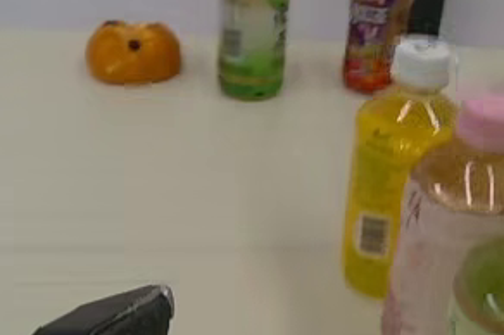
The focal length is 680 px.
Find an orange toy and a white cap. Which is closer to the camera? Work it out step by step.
Orange toy: pixel (128, 52), depth: about 62.1 cm
White cap: pixel (420, 64), depth: about 34.4 cm
Compare the depths: 34.4 < 62.1
Closer: white cap
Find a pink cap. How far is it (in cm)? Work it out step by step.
Location: (492, 118)
Opposite edges: (483, 151), (497, 94)
Size in the image = sqrt((497 - 483)^2 + (151 - 94)^2) = 59 px
Physical size: about 2.7 cm
Depth = focal length * physical size / size in the image = 680 * 2.7 / 59 = 31.1 cm
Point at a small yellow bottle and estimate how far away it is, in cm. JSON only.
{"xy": [404, 121], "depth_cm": 35.4}
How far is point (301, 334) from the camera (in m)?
0.39
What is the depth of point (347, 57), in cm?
65.6
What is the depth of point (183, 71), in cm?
67.0
